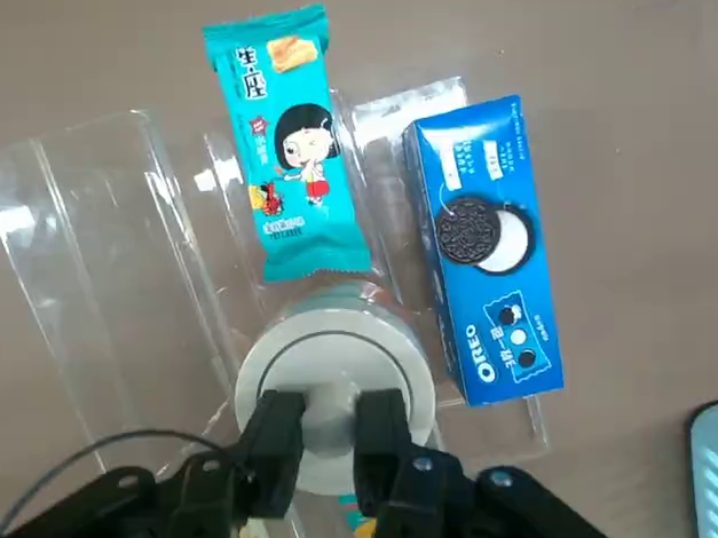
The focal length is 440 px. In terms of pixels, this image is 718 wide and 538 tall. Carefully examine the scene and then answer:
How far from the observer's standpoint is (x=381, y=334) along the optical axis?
164 mm

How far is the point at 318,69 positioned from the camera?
19.8cm

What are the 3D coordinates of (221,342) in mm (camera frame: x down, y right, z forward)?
(58, -108, 348)

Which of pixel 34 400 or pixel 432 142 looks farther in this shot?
pixel 34 400

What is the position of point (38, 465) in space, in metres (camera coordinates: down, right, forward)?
(0.161, -0.263, 0.361)

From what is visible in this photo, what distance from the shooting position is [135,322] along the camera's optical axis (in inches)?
13.51

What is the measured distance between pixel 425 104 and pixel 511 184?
0.110m

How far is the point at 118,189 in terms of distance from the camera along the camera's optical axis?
0.327 m

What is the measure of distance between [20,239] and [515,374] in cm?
36.6

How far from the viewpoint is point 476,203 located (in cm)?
25.0

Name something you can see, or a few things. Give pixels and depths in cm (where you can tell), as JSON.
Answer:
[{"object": "metal lid", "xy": [386, 360], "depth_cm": 16.3}, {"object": "blue basket", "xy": [709, 467]}]

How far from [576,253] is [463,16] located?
19.6 centimetres

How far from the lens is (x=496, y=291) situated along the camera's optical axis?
10.19 inches

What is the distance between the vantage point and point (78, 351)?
13.62 inches

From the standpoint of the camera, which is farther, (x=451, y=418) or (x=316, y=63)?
(x=451, y=418)

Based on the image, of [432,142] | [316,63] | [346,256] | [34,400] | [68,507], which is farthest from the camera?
[34,400]

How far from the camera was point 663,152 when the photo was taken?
0.333 m

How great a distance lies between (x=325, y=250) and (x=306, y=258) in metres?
0.010
